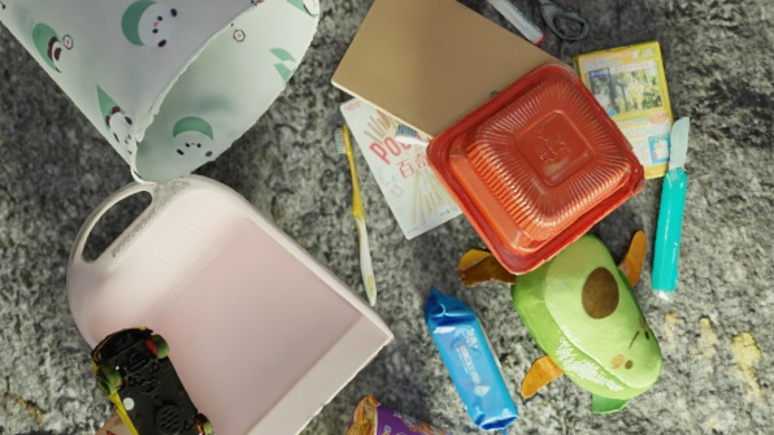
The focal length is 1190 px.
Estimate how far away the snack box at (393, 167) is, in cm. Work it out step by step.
Opposite edges: (353, 97), (425, 233)
Actual size parallel to the image plane: about 15.8 cm
Size in pixels = sqrt((425 - 353)^2 + (233 - 97)^2) = 154 px
Depth = focal length * actual size / size in pixels = 1190 * 15.8 / 154 = 122.1 cm
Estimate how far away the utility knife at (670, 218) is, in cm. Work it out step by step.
Opposite edges: (681, 117), (662, 296)
Actual size parallel to the image plane: about 18.6 cm
Size in pixels = sqrt((681 - 662)^2 + (296 - 117)^2) = 180 px
Depth = focal length * actual size / size in pixels = 1190 * 18.6 / 180 = 123.0 cm
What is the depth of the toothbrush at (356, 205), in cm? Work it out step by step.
Opposite edges: (344, 125), (374, 306)
Actual size parallel to the image plane: about 18.9 cm
Size in pixels = sqrt((374 - 344)^2 + (306 - 125)^2) = 183 px
Depth = focal length * actual size / size in pixels = 1190 * 18.9 / 183 = 122.9 cm
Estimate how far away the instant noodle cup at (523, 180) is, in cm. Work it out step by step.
Opposite edges: (463, 213), (606, 112)
Actual size parallel to the image plane: about 17.1 cm
Size in pixels = sqrt((606 - 463)^2 + (213 - 112)^2) = 175 px
Depth = focal length * actual size / size in pixels = 1190 * 17.1 / 175 = 116.3 cm
